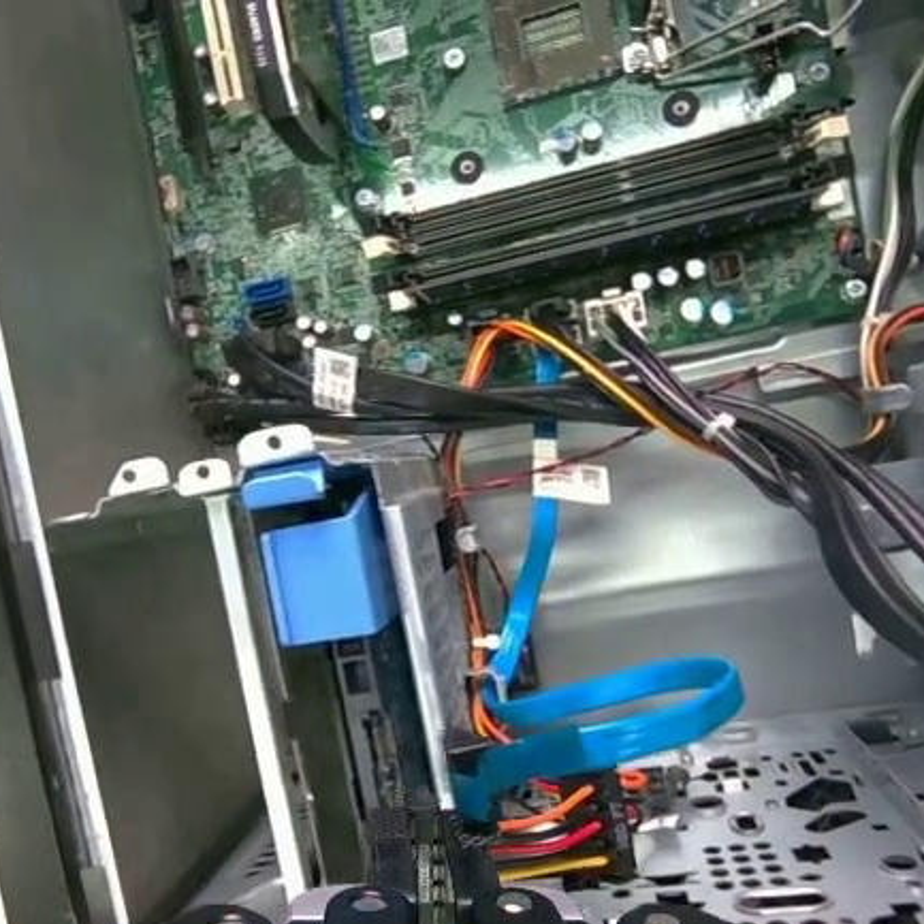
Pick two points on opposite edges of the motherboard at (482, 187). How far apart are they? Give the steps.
Actual size ~ 24.6 cm
Edges: (160, 191), (851, 184)
Apparent size = sqrt((851 - 160)**2 + (191 - 184)**2) = 691 px
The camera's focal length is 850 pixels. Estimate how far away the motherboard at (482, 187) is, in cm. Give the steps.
Distance from the camera = focal length * actual size / apparent size = 850 * 24.6 / 691 = 30.3 cm
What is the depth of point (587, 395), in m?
0.259
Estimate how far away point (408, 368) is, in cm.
31.0
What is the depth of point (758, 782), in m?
0.287
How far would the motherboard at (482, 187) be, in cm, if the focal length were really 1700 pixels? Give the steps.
Distance from the camera = focal length * actual size / apparent size = 1700 * 24.6 / 691 = 60.5 cm
